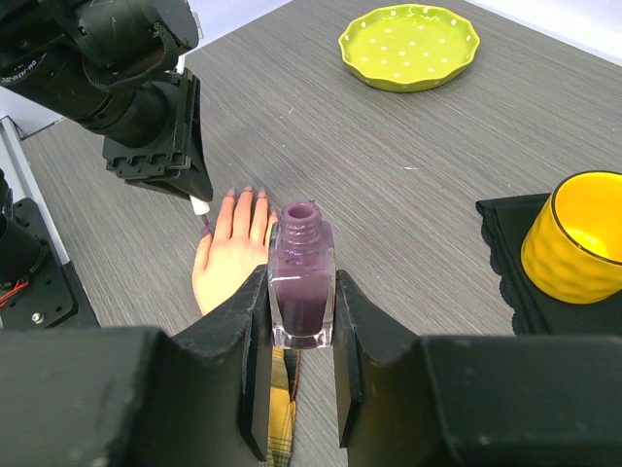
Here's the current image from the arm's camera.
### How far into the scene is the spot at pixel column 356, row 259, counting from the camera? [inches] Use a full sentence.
The spot at pixel column 356, row 259 sits 15.4in from the camera.

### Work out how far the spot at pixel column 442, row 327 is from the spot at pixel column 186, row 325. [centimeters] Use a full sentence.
The actual distance between the spot at pixel column 442, row 327 and the spot at pixel column 186, row 325 is close to 24.5cm.

